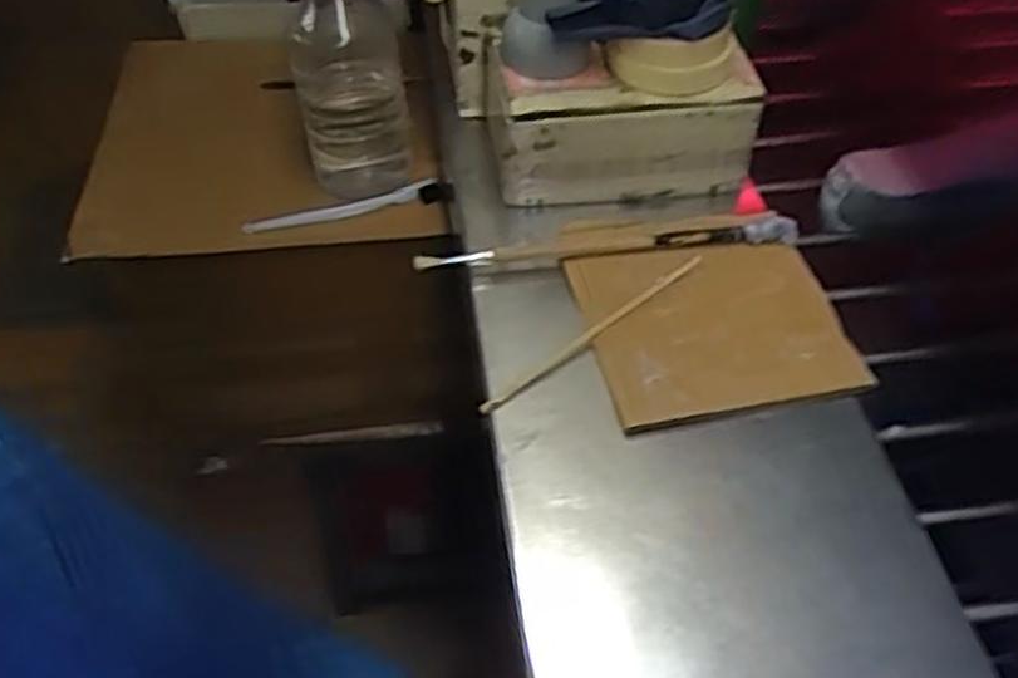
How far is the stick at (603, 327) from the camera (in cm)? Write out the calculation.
Edges: (482, 415), (699, 260)
Actual span across the line of sight ≈ 17.8 cm
Apparent span = sqrt((699 - 482)^2 + (415 - 260)^2) = 267 px
Focal length ≈ 950 px
Depth = focal length * actual span / apparent span = 950 * 17.8 / 267 = 63.3 cm
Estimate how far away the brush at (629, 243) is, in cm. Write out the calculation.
Edges: (412, 265), (795, 226)
Actual span across the line of sight ≈ 27.7 cm
Apparent span = sqrt((795 - 412)^2 + (265 - 226)^2) = 385 px
Depth = focal length * actual span / apparent span = 950 * 27.7 / 385 = 68.4 cm
